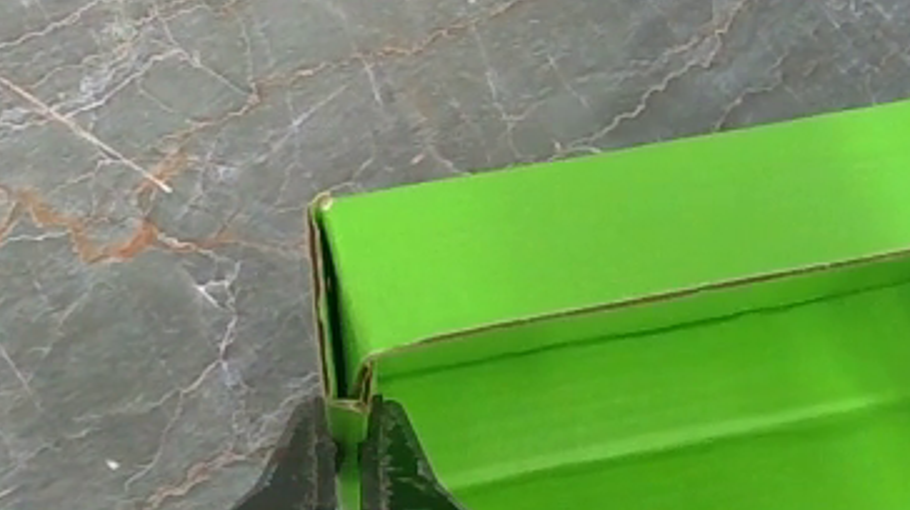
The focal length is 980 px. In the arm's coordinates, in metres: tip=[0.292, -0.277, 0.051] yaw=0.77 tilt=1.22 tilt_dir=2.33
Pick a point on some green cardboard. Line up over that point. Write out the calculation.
Green cardboard: at (683, 363)
Going straight down, the gripper lands at: (352, 433)
Offset right in the image ≈ 0.063 m
Offset up in the image ≈ 0.021 m
Image right, in the arm's axes = (cos(yaw), sin(yaw)) = (cos(0.77), sin(0.77)) = (0.718, 0.696)
Image up, in the arm's axes = (-sin(yaw), cos(yaw)) = (-0.696, 0.718)
Move = offset right × image right + offset up × image up = 0.063 × (0.718, 0.696) + 0.021 × (-0.696, 0.718) = (0.031, 0.059) m
Target = tip + move = (0.292, -0.277) + (0.031, 0.059) = (0.323, -0.218) m
Length of the move = √(0.031² + 0.059²) = 0.067 m
Already lined up (within 0.02 m)? 0.067 ≥ 0.02, so no
